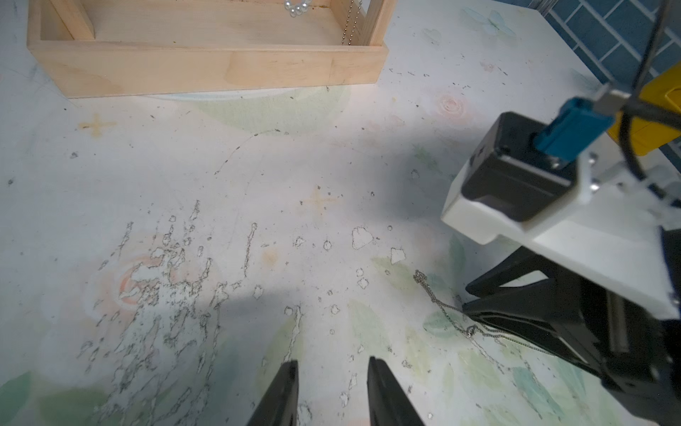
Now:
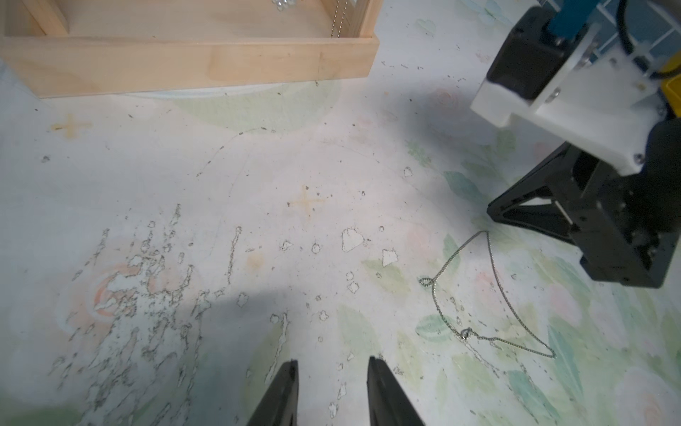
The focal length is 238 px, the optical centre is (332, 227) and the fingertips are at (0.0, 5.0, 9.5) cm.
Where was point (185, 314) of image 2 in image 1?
[204, 304]
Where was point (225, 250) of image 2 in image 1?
[241, 245]
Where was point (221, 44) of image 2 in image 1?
[239, 50]
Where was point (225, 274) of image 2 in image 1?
[242, 267]
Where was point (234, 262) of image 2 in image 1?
[250, 256]
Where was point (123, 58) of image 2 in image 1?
[148, 62]
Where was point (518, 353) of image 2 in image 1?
[522, 350]
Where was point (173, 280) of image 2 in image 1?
[193, 272]
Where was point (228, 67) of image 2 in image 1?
[245, 72]
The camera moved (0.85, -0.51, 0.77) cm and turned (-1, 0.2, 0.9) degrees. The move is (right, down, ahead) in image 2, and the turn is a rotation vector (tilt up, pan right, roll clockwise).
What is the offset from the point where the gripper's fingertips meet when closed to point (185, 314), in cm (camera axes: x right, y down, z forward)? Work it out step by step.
Match in image 1: (204, 304)
Lens distortion: small
With the camera's turn undone = (204, 304) rotated by (1, -0.2, -0.9) degrees = (205, 302)
Disparity in x = 205 - 185 = 20 px
Pixels from centre = 205 - 332 = -127 px
Depth = (focal length * move right - pixels from centre * move ahead) / disparity = (238 * 0.85 - (-127) * 0.77) / 20 = (202.3 - (-97.79)) / 20 = 300.09 / 20 = 15.0 cm
Right of the camera: about -9.2 cm
Down from the camera: about 5.1 cm
From the fingertips = (right, down, depth) - fingertips = (-9.2, 5.1, 15.0) - (0.0, 5.0, 9.5) = (-9.2, 0.1, 5.5) cm
If I closed now, would that point be between the fingertips? no
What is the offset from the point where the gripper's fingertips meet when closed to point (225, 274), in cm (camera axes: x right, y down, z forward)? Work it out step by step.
Match in image 1: (242, 267)
Lens distortion: small
With the camera's turn undone = (242, 267) rotated by (1, -0.2, -0.9) degrees = (242, 264)
Disparity in x = 242 - 225 = 17 px
Pixels from centre = 242 - 332 = -90 px
Depth = (focal length * move right - pixels from centre * move ahead) / disparity = (238 * 0.85 - (-90) * 0.77) / 17 = (202.3 - (-69.3)) / 17 = 271.6 / 17 = 16.0 cm
Right of the camera: about -7.1 cm
Down from the camera: about 2.9 cm
From the fingertips = (right, down, depth) - fingertips = (-7.1, 2.9, 16.0) - (0.0, 5.0, 9.5) = (-7.1, -2.1, 6.5) cm
If I closed now, would that point be between the fingertips? no
